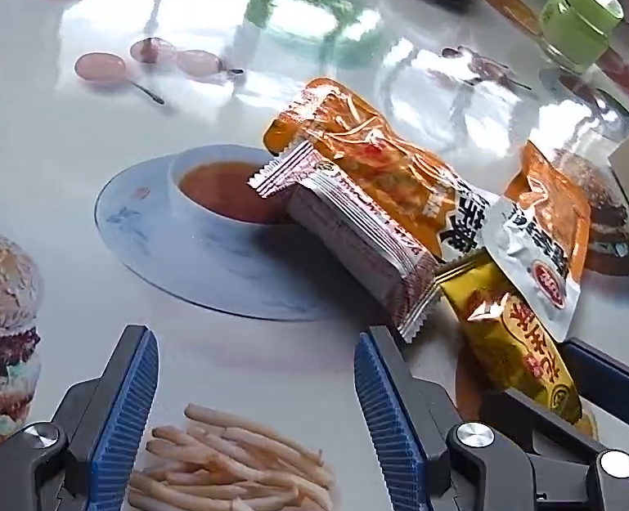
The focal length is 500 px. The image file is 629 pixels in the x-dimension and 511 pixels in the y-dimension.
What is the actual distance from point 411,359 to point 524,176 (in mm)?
108

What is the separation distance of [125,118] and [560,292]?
0.179m

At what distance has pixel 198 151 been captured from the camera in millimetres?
176

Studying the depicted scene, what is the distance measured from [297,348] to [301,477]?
40 millimetres

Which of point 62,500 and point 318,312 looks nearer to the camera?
point 62,500

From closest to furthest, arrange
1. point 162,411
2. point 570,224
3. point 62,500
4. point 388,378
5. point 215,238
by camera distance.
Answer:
point 62,500, point 388,378, point 162,411, point 215,238, point 570,224

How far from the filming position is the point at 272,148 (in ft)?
0.614

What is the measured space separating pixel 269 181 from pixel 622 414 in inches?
6.24

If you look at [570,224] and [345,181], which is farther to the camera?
[570,224]

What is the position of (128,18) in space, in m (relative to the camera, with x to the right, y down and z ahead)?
(-0.082, -0.106, 0.197)

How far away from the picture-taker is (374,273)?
0.162 metres

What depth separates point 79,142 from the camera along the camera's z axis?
159 millimetres

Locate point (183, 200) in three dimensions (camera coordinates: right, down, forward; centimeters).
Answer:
(-4.4, -1.8, 16.4)

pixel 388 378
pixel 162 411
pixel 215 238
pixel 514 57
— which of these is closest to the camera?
pixel 388 378

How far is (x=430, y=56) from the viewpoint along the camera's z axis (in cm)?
26.4

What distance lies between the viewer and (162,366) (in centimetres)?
13.7

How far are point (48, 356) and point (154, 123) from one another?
0.308 ft

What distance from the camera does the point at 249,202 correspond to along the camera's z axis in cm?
17.3

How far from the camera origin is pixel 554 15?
32.1 cm

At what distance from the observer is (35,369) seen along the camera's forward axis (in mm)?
122

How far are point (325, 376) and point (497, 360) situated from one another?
62 millimetres

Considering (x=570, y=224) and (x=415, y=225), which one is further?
(x=570, y=224)

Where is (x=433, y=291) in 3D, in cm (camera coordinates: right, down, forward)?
(4.2, 1.3, 17.2)
